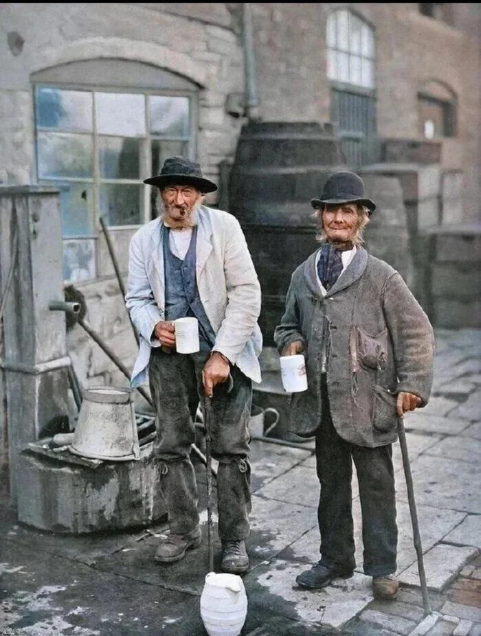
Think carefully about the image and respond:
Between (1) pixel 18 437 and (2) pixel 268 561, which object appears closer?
(2) pixel 268 561

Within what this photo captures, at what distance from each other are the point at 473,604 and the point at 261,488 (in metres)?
1.82

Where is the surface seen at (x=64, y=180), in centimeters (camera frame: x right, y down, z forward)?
(-135, -105, 646)

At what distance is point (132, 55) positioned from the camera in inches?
267

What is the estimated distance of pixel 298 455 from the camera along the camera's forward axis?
6.07 meters

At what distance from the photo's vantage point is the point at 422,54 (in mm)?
13641

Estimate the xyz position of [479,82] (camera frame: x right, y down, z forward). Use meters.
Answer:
(4.46, -4.39, 15.74)

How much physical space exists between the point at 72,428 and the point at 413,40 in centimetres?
1018

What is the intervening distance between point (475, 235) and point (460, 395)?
3350 mm

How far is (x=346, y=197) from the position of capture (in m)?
3.73

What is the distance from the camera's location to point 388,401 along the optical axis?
379 centimetres

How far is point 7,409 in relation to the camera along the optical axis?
17.2ft

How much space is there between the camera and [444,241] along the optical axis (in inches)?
415

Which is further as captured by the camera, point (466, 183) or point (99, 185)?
point (466, 183)

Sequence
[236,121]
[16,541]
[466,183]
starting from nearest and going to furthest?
[16,541] < [236,121] < [466,183]

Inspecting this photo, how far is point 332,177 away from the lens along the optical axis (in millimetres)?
3785

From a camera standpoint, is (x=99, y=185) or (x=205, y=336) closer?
(x=205, y=336)

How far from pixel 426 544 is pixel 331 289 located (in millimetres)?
1637

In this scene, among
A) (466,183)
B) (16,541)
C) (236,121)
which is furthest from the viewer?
(466,183)

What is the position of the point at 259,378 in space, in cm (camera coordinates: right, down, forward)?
(9, 31, 425)

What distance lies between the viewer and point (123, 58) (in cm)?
673

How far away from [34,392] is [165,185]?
5.54 ft

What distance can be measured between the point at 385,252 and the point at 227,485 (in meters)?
4.44
